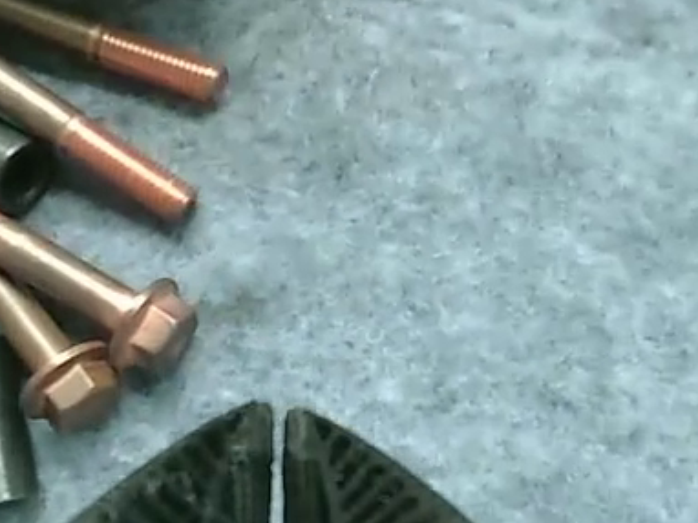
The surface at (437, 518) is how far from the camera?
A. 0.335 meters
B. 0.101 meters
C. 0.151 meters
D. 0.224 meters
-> B. 0.101 meters
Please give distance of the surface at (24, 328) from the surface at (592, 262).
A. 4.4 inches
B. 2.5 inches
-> A. 4.4 inches
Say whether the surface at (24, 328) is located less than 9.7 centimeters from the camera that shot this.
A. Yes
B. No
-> B. No
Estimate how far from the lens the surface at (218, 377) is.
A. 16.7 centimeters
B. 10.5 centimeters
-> A. 16.7 centimeters
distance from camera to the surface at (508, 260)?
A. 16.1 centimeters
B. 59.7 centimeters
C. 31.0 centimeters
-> A. 16.1 centimeters
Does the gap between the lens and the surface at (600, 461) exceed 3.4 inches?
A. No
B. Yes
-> B. Yes
